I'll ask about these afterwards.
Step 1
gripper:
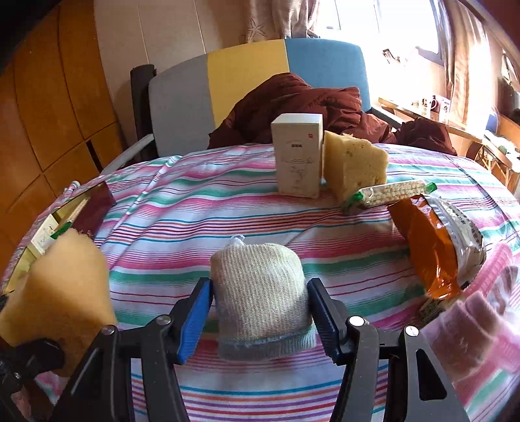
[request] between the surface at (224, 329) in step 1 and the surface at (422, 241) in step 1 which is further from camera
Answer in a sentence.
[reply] The surface at (422, 241) in step 1 is the more distant one.
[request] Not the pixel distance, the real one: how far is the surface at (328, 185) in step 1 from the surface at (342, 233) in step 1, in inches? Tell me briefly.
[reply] ~3.2 inches
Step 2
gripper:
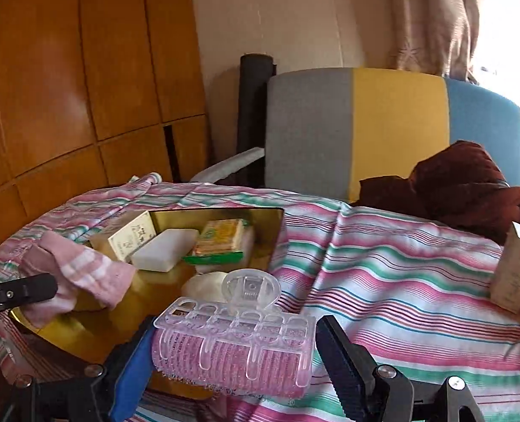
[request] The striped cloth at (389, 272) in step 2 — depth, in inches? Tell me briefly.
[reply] Maybe 11.5 inches.
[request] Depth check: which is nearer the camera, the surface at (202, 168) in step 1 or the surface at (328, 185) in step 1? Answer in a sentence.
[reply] The surface at (328, 185) in step 1 is closest.
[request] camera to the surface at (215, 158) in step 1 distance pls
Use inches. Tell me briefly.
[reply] Depth: 13.9 inches.
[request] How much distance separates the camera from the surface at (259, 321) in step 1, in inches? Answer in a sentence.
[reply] The depth is 3.7 inches.
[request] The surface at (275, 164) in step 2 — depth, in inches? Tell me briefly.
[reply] Roughly 43.7 inches from the viewpoint.
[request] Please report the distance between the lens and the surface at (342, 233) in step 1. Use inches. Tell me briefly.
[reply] About 7.6 inches from the camera.
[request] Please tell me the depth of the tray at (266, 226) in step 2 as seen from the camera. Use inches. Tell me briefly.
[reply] Approximately 14.3 inches.
